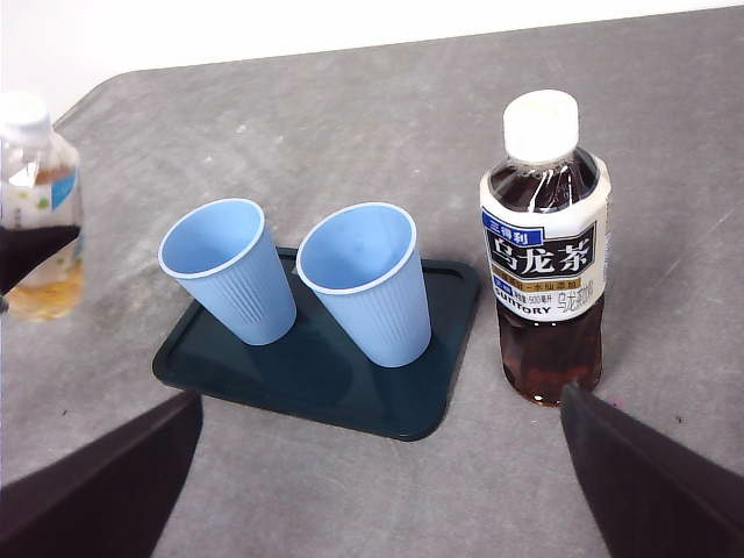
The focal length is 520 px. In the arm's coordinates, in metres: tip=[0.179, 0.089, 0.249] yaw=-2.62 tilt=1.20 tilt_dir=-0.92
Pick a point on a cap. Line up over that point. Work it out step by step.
Cap: pixel (541, 119)
Spot straight below the gripper: below the image
Gap right in the image ≈ 0.063 m
Gap up in the image ≈ 0.138 m
Image right, in the arm's axes = (cos(yaw), sin(yaw)) = (cos(-2.62), sin(-2.62)) = (-0.867, -0.498)
Image up, in the arm's axes = (-sin(yaw), cos(yaw)) = (0.498, -0.867)
Move = gap right × image right + gap up × image up = 0.063 × (-0.867, -0.498) + 0.138 × (0.498, -0.867) = (0.014, -0.151) m
Target = tip + move = (0.179, 0.089) + (0.014, -0.151) = (0.193, -0.062) m
Length of the move = √(0.014² + (-0.151)²) = 0.152 m
Lined up before the move (within 0.02 m)? 0.152 ≥ 0.02, so no
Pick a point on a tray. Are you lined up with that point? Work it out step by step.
Tray: pixel (310, 374)
Spot straight below the gripper: below the image
Gap right in the image ≈ -0.128 m
Gap up in the image ≈ 0.179 m
Image right, in the arm's axes = (cos(yaw), sin(yaw)) = (cos(-2.62), sin(-2.62)) = (-0.867, -0.498)
Image up, in the arm's axes = (-sin(yaw), cos(yaw)) = (0.498, -0.867)
Move = gap right × image right + gap up × image up = -0.128 × (-0.867, -0.498) + 0.179 × (0.498, -0.867) = (0.200, -0.091) m
Target = tip + move = (0.179, 0.089) + (0.200, -0.091) = (0.379, -0.002) m
Length of the move = √(0.200² + (-0.091)²) = 0.220 m
Lined up (within 0.02 m)? 0.220 ≥ 0.02, so no
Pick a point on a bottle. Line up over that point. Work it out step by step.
Bottle: pixel (546, 197)
Spot straight below the gripper: below the image
Gap right in the image ≈ 0.060 m
Gap up in the image ≈ 0.124 m
Image right, in the arm's axes = (cos(yaw), sin(yaw)) = (cos(-2.62), sin(-2.62)) = (-0.867, -0.498)
Image up, in the arm's axes = (-sin(yaw), cos(yaw)) = (0.498, -0.867)
Move = gap right × image right + gap up × image up = 0.060 × (-0.867, -0.498) + 0.124 × (0.498, -0.867) = (0.010, -0.137) m
Target = tip + move = (0.179, 0.089) + (0.010, -0.137) = (0.189, -0.048) m
Length of the move = √(0.010² + (-0.137)²) = 0.137 m
Lined up before the move (within 0.02 m)? 0.137 ≥ 0.02, so no
